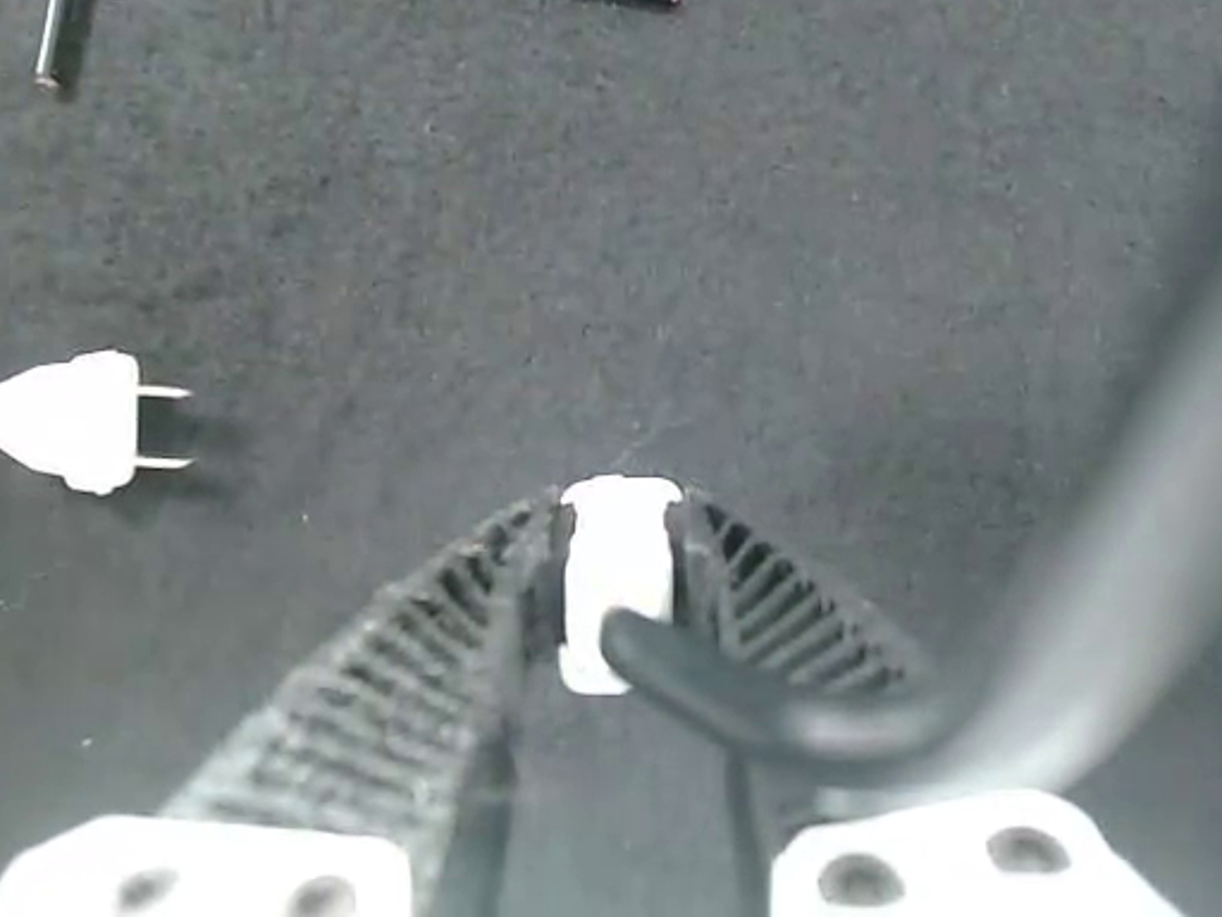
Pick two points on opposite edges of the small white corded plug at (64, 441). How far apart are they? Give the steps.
Physical size ~ 2.2 cm
Endpoints: (53, 366), (72, 489)
Size in pixels = sqrt((72 - 53)**2 + (489 - 366)**2) = 124 px
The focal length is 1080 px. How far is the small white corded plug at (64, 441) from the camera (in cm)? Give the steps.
Depth = focal length * physical size / size in pixels = 1080 * 2.2 / 124 = 19.2 cm
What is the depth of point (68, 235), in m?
0.204
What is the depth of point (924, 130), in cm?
21.3
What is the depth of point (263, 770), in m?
0.081
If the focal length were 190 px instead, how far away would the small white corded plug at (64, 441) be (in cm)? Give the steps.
Depth = focal length * physical size / size in pixels = 190 * 2.2 / 124 = 3.4 cm
